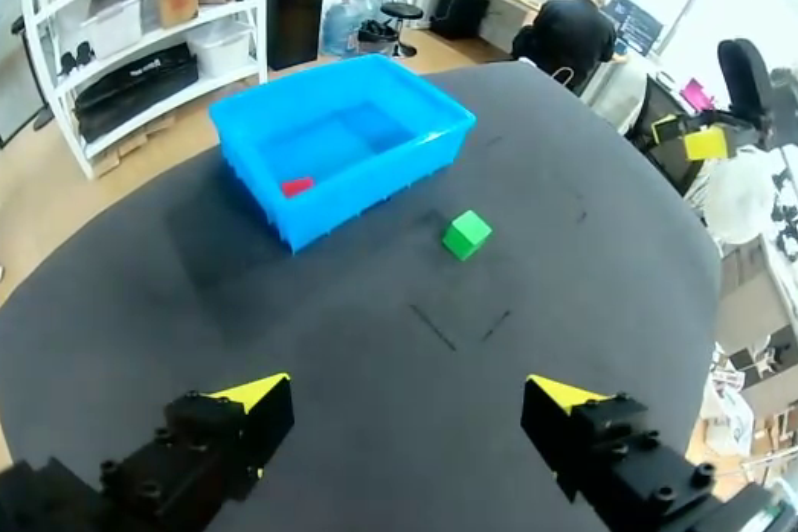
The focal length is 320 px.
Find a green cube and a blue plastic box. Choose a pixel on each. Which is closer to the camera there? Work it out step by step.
Green cube: pixel (469, 232), depth ≈ 28.2 cm
Blue plastic box: pixel (356, 125), depth ≈ 36.3 cm
Depths: 28.2 < 36.3
Closer: green cube
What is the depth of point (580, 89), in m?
1.629
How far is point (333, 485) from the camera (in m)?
0.185
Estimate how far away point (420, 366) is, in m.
0.245
